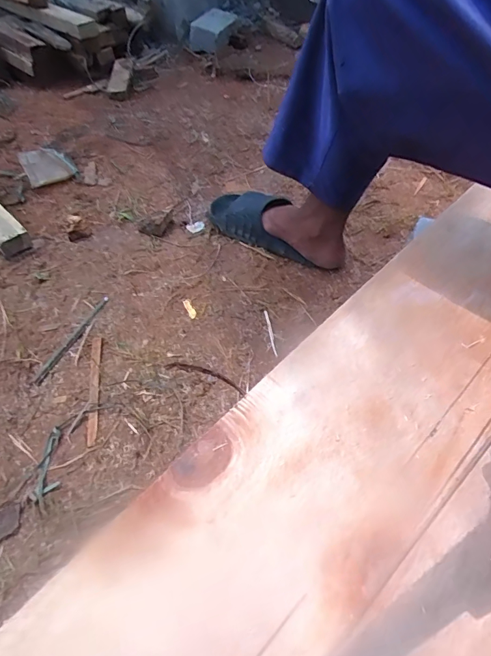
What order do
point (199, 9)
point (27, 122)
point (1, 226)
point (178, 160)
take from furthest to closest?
1. point (199, 9)
2. point (27, 122)
3. point (178, 160)
4. point (1, 226)

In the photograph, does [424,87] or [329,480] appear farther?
[424,87]

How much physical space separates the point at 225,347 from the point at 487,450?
1.382ft

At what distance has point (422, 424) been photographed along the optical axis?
38.5cm

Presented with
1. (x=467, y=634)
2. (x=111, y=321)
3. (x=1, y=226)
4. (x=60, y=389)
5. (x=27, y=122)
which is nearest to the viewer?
(x=467, y=634)

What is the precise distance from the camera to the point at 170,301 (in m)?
0.771

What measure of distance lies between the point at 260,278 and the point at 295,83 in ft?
1.090

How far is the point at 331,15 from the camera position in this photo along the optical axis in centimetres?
42.7

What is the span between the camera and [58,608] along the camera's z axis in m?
0.318

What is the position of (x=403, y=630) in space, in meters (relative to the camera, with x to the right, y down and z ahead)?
(0.110, 0.210, 0.295)

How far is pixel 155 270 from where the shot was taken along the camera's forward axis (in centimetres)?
84.0

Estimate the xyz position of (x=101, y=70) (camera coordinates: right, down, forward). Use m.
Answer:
(-0.457, -0.819, 1.353)

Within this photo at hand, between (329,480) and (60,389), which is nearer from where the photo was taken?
(329,480)

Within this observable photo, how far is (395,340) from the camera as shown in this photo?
17.41 inches

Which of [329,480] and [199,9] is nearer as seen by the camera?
[329,480]

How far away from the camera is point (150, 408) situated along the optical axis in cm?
63.7

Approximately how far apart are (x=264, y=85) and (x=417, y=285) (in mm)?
1056

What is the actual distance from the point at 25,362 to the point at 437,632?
65.5 cm

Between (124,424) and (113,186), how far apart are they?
60.7 cm

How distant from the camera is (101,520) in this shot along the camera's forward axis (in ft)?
1.789

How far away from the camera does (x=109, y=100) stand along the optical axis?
1276 millimetres

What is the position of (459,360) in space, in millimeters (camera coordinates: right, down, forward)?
(215, 33, 427)

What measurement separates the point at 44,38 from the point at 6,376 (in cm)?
120.8
